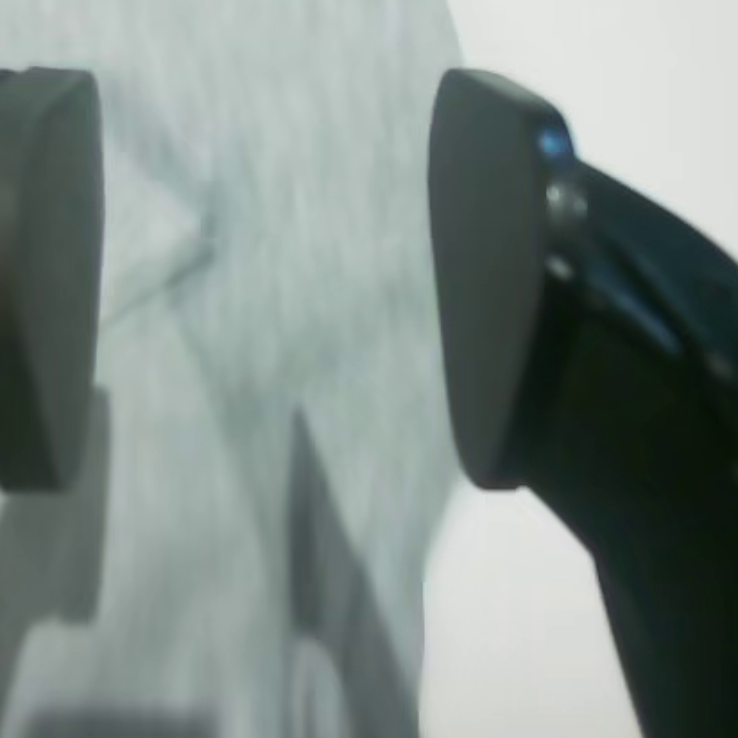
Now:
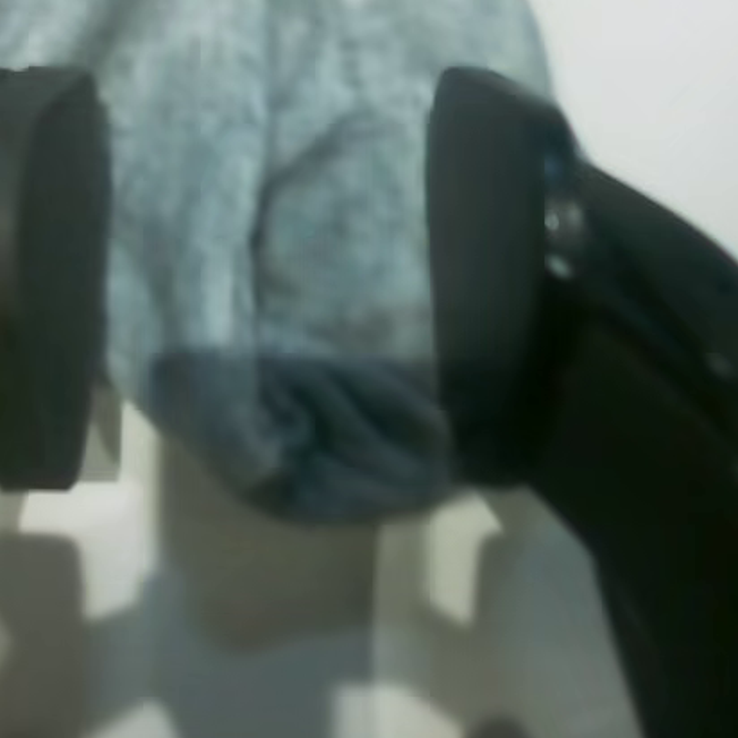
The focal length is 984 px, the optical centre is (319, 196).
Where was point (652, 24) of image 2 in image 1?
out of view
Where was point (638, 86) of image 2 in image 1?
out of view
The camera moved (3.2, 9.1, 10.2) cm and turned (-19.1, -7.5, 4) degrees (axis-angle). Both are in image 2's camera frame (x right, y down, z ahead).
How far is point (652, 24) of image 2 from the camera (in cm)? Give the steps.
In image 1: out of view, so can't triangulate
Estimated depth ≈ 13.4 cm
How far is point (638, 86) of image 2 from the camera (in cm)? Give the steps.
In image 1: out of view, so can't triangulate
Estimated depth ≈ 13.4 cm
